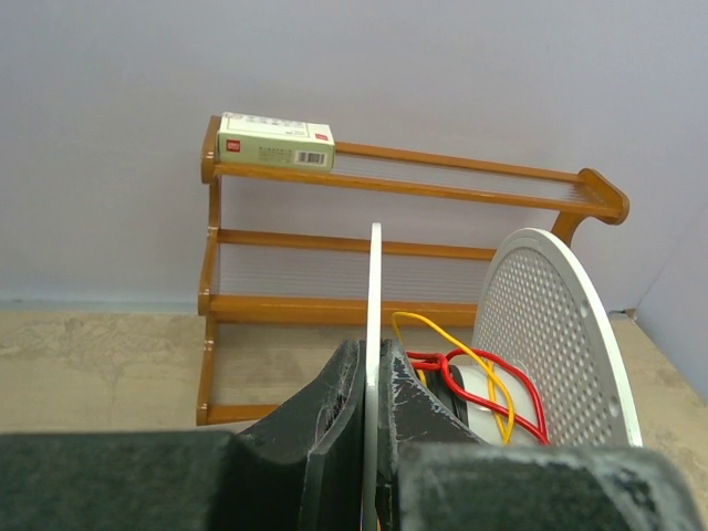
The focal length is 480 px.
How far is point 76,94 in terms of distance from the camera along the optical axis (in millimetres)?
551

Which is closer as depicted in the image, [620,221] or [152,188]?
[620,221]

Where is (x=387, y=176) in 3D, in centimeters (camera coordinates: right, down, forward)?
(4.0, -10.3, 55.5)

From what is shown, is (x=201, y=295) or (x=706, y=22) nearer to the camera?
(x=201, y=295)

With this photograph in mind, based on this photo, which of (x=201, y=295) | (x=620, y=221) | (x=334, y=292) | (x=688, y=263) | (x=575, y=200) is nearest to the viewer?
(x=201, y=295)

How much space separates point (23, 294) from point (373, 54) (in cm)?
57.5

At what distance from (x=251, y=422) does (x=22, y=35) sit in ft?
1.522

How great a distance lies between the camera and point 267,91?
57.1cm

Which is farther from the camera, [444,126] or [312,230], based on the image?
[312,230]

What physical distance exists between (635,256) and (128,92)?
0.833 m

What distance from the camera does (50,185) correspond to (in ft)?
2.001

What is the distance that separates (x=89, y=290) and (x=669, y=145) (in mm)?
890

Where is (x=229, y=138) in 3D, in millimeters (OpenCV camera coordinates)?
(-117, -120, 465)

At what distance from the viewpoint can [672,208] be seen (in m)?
0.769

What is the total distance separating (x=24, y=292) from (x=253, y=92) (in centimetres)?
43.2

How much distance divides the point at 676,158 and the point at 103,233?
33.56 inches

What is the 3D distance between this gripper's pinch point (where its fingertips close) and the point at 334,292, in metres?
0.548

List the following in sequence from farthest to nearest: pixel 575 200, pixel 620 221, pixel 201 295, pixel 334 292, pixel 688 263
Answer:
pixel 688 263 > pixel 334 292 > pixel 575 200 > pixel 620 221 > pixel 201 295

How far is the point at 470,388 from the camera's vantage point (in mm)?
174

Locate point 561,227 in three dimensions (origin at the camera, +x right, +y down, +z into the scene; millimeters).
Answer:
(301, -55, 663)

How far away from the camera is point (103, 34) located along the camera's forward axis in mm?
519

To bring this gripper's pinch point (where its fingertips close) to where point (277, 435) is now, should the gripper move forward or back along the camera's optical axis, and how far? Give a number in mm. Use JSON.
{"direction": "back", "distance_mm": 72}

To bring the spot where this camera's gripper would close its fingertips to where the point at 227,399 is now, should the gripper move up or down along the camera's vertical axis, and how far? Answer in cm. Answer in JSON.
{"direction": "down", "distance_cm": 14.0}

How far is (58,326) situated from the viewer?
65.4 cm

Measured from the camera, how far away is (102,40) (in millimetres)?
521

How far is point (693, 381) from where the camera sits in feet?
2.566

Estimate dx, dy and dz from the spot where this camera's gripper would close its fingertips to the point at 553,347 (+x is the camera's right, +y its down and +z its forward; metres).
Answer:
(0.060, 0.001, 0.005)
